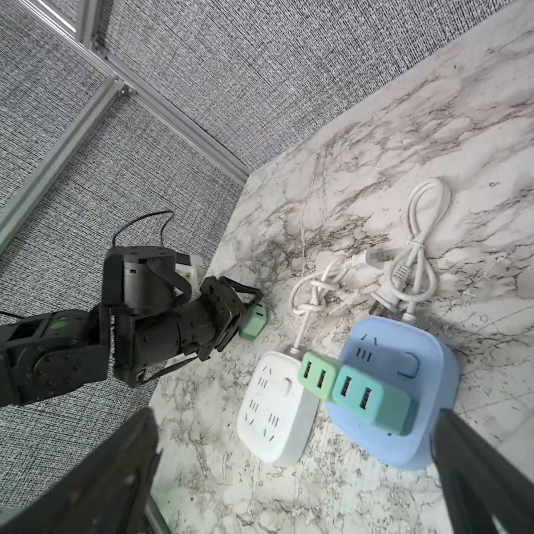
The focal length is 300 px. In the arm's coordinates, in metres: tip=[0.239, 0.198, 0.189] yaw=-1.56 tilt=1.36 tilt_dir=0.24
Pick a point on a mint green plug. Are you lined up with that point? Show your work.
Mint green plug: at (376, 401)
Spot straight below the gripper: (512, 507)
Gap right in the image: about -0.034 m
Gap up in the image: about 0.046 m
Image right, in the arm's axes = (cos(yaw), sin(yaw)) = (cos(-1.56), sin(-1.56)) = (0.011, -1.000)
Image up, in the arm's axes = (-sin(yaw), cos(yaw)) = (1.000, 0.011)
Move = gap right * image right + gap up * image up = -0.034 * (0.011, -1.000) + 0.046 * (1.000, 0.011) = (0.046, 0.035) m
Target = tip + move = (0.239, 0.198) + (0.046, 0.035) = (0.285, 0.233) m
Distance to move = sqrt(0.046^2 + 0.035^2) = 0.058 m
Lined up (within 0.02 m)? 0.058 >= 0.02, so no
